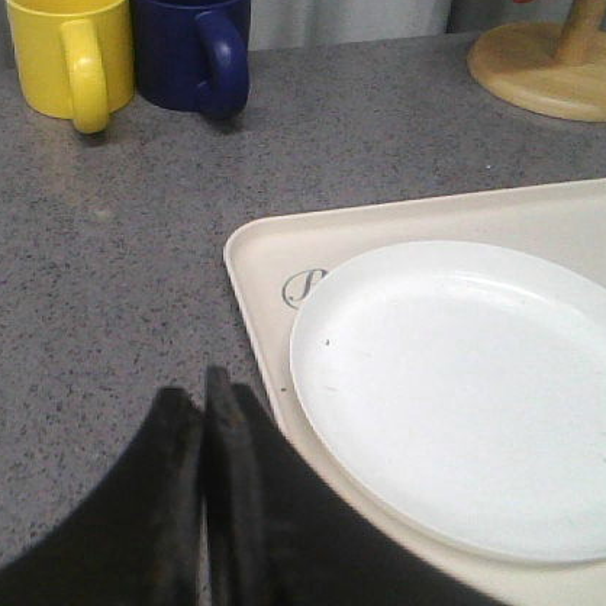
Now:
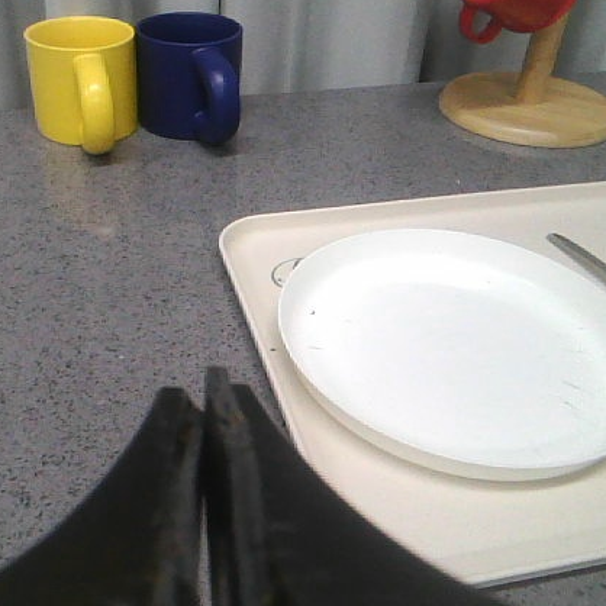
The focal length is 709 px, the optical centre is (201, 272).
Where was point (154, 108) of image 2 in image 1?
[152, 75]
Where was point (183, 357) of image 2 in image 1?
hidden
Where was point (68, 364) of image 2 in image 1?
[59, 407]
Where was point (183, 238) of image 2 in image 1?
[185, 242]
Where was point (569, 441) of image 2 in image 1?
out of view
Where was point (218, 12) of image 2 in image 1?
out of view
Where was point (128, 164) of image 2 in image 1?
[124, 144]
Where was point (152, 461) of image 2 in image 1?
on the gripper
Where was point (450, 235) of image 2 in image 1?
[481, 247]
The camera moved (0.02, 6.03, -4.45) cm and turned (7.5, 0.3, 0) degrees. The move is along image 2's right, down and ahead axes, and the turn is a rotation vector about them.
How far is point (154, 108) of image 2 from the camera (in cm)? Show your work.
Same point in image 1: (152, 75)
Lens distortion: small
Corrected for the turn = (152, 75) rotated by (-7.5, -0.3, 0) degrees = (150, 172)
Parallax in y = 172 - 108 = 64 px
Pixels from centre = 172 - 272 = -100 px
Depth = (focal length * move down - pixels from centre * move ahead) / parallax = (709 * 6.03 - (-100) * (-4.45)) / 64 = (4275.27 - 445) / 64 = 3830.27 / 64 = 59.8 cm
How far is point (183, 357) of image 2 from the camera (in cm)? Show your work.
Same point in image 1: hidden, so can't triangulate
Depth ≈ 37.7 cm
